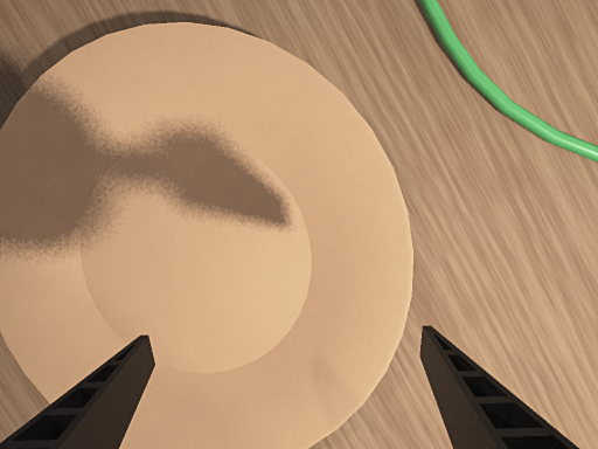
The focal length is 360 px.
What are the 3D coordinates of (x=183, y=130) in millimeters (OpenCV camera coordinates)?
(-63, -51, 199)

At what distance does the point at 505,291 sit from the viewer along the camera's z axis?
193 mm

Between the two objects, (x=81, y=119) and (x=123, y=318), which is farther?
(x=123, y=318)

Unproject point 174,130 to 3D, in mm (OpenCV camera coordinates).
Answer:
(-68, -52, 200)

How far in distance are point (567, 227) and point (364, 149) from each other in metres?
0.111

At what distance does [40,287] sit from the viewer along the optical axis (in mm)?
217

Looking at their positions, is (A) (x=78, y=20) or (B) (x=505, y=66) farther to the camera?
(A) (x=78, y=20)

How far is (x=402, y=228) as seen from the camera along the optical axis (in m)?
0.175

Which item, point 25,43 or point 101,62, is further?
point 25,43

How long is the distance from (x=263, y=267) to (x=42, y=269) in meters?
0.133

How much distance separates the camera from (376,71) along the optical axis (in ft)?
0.610

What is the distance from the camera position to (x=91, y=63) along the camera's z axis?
0.187m

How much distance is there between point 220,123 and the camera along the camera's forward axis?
19.4cm

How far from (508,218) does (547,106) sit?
0.056 meters

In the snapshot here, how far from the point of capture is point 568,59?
0.569 ft

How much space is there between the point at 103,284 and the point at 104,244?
0.025 metres

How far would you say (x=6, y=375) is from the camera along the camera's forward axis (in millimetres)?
245
